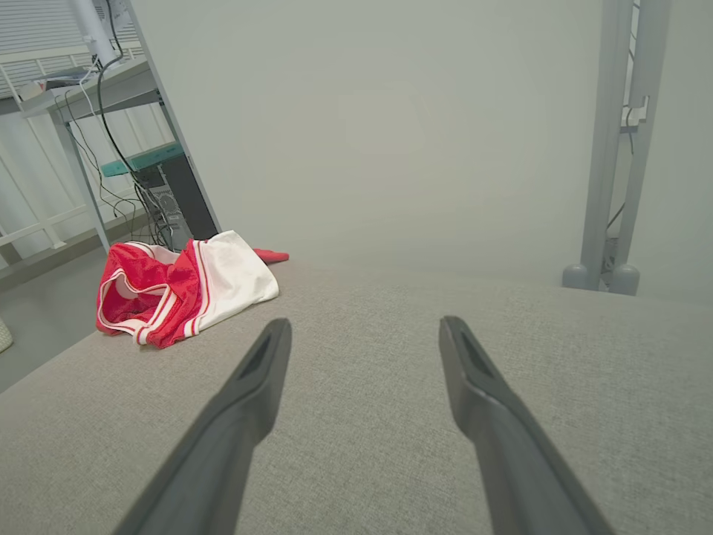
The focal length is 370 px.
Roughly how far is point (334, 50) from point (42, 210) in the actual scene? 191 cm
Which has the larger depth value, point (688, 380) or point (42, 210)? Point (42, 210)
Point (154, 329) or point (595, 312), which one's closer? Point (595, 312)
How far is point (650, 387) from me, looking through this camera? 25 cm
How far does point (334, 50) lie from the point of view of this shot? 67 cm
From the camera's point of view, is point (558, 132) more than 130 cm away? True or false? False
